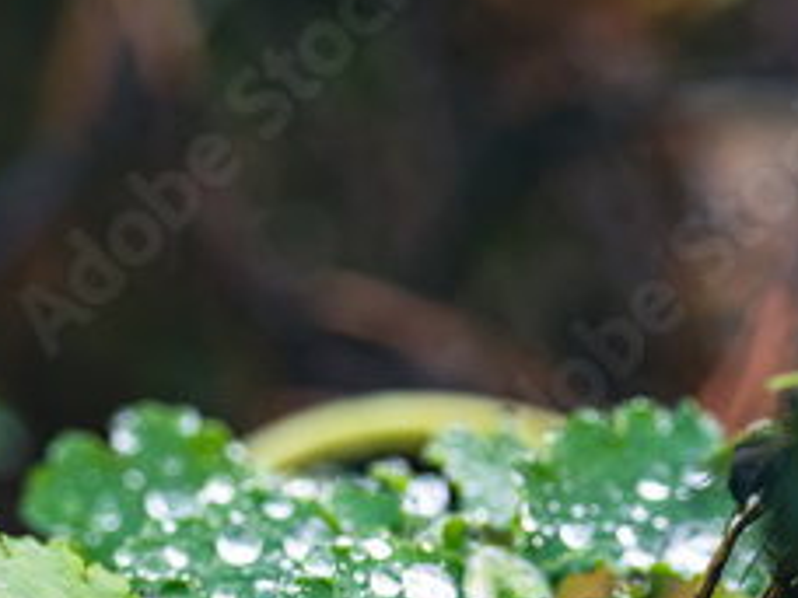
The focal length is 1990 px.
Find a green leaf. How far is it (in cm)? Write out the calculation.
Pixel: (180, 526)
Opposite edges: (54, 445), (285, 589)
Size in pixels = sqrt((285 - 54)^2 + (589 - 445)^2) = 272 px
Real size ≈ 3.1 cm
Distance = focal length * real size / size in pixels = 1990 * 3.1 / 272 = 22.7 cm
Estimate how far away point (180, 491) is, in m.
0.240
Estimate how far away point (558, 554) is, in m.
0.227
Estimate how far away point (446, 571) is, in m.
0.216
